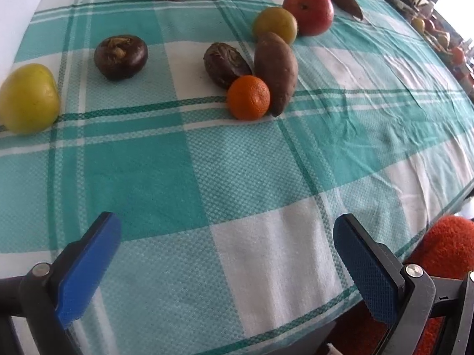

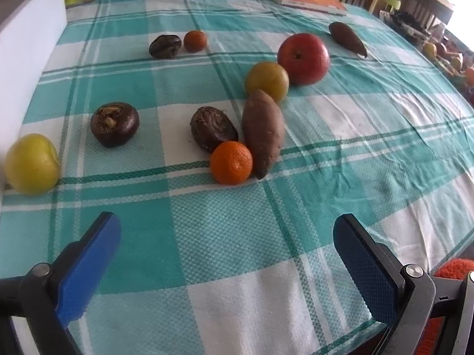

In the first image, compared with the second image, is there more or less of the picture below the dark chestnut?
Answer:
more
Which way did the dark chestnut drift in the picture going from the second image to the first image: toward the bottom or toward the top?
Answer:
toward the top
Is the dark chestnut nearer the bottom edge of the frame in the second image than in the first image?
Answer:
yes
